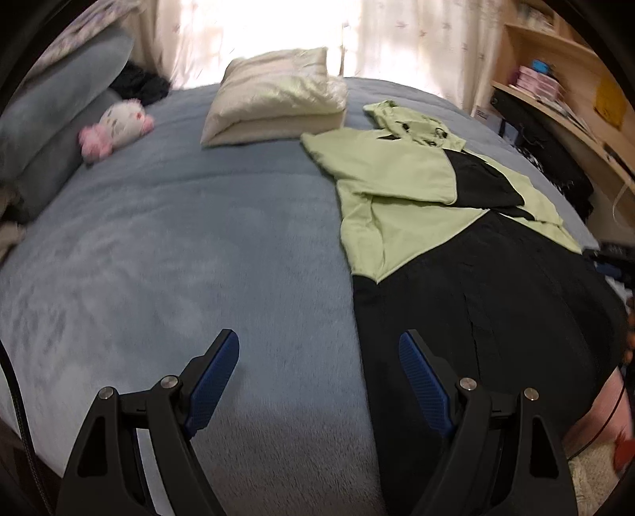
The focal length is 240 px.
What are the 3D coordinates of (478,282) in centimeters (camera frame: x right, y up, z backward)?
(16.7, -1.3, -21.1)

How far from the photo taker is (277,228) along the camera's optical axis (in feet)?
0.83

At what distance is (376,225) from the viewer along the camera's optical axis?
0.814 ft

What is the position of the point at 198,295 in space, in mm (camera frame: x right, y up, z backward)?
(-102, -23, -194)

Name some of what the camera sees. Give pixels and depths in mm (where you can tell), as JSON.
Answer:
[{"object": "folded cream puffer jacket", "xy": [278, 99], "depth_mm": 347}, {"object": "blue-grey bed", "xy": [199, 258], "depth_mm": 221}, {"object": "pink-and-white plush toy", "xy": [115, 127]}]

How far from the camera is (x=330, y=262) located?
0.744ft

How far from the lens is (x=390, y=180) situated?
31.9 cm

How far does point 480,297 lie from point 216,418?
0.25 metres

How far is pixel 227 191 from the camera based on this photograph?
0.971 feet

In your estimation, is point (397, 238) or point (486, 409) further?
point (397, 238)

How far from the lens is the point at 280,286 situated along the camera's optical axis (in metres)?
0.21

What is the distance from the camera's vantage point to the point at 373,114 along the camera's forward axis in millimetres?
507

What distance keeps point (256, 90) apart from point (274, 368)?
0.44 meters

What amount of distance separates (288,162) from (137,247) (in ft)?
0.82

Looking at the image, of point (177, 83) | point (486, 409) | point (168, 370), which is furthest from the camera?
point (177, 83)

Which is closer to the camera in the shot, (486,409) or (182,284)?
(486,409)

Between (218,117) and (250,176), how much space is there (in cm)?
17.1

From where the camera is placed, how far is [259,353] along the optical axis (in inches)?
6.63
